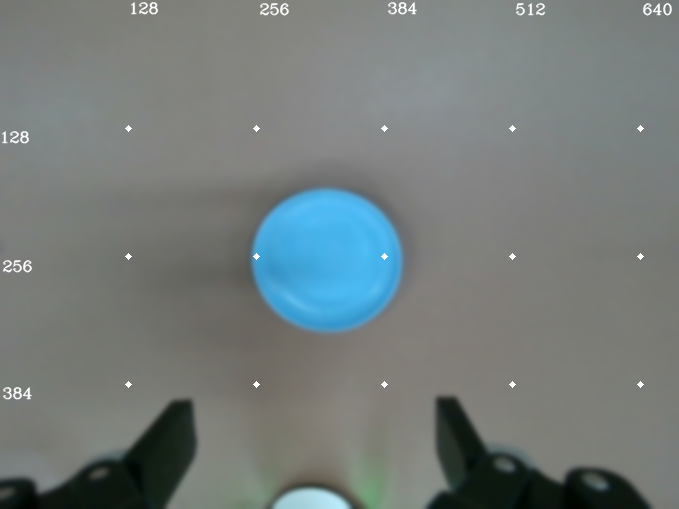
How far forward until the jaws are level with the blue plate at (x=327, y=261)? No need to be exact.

around 41 cm

